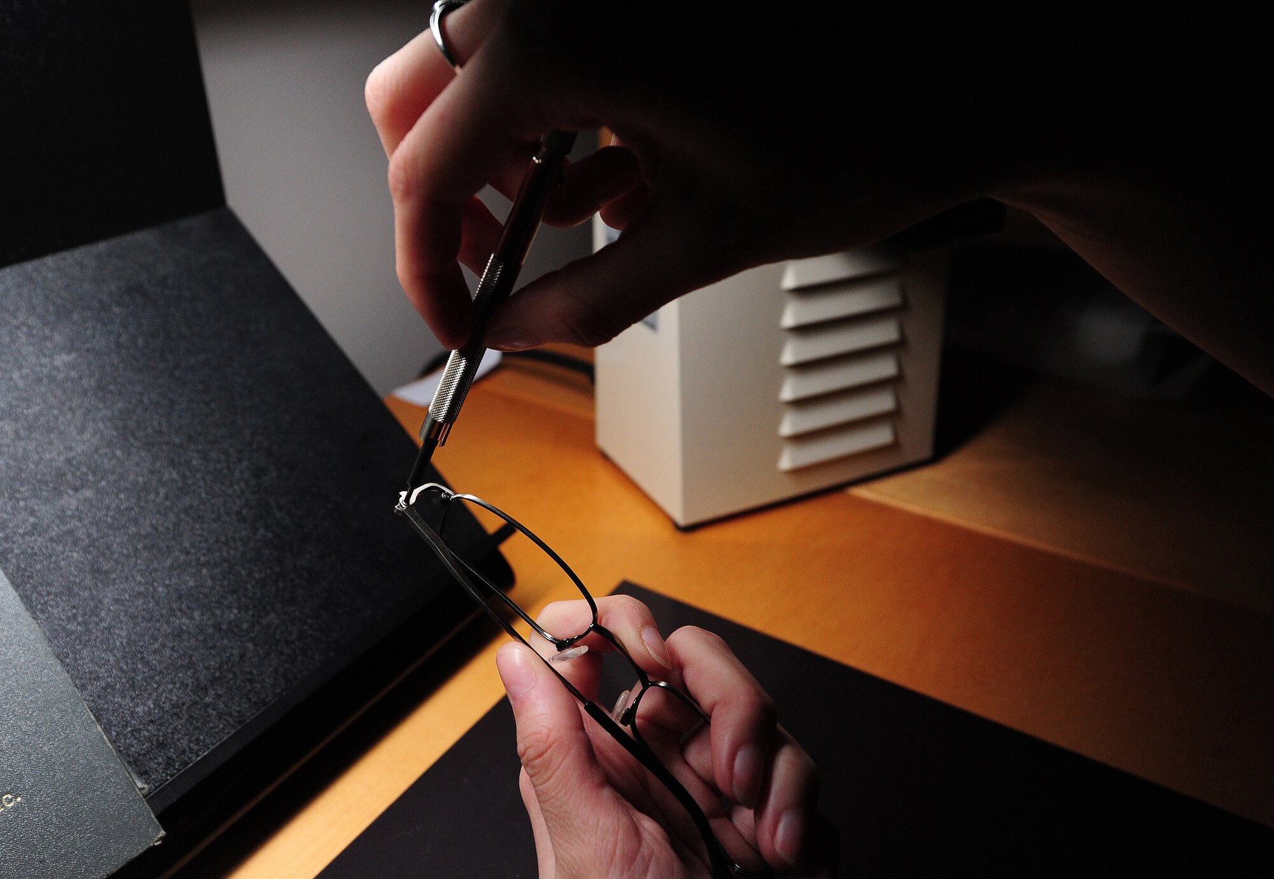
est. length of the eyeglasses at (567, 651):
14.1 cm.
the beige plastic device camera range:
51.7 cm.
